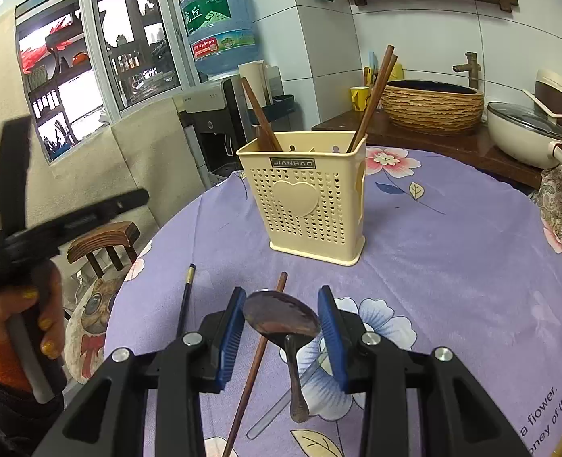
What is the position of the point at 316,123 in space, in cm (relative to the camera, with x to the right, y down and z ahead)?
(14.0, -41.5, 91.2)

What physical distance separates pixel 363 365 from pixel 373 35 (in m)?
1.262

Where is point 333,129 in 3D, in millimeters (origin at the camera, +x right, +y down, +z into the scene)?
(182, -343, 798)

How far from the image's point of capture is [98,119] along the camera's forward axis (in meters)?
0.776

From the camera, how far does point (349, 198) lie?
0.819 ft

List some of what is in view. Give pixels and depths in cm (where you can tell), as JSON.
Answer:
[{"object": "dark spoon", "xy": [282, 317], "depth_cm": 11.2}, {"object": "brown chopstick", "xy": [257, 359], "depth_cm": 23.3}, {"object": "pale straight utensil", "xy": [284, 399], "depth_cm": 19.4}, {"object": "narrow handle", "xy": [296, 380]}, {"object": "black chopstick", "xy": [185, 300], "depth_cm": 32.1}, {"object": "purple tablecloth", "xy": [465, 259], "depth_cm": 26.1}]

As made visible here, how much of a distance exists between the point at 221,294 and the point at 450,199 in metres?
0.408

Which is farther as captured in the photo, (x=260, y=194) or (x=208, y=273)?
(x=208, y=273)

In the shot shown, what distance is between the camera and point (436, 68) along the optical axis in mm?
728

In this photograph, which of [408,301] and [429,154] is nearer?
[408,301]

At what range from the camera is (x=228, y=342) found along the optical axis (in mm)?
79

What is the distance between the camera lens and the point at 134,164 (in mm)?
888

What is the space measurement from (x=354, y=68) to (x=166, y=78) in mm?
877

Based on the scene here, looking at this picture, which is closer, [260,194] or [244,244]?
[260,194]

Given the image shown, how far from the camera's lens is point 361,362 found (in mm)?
68

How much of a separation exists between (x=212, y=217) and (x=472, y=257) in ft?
1.493

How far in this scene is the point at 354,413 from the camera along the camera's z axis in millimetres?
167

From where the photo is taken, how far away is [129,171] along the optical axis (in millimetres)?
880
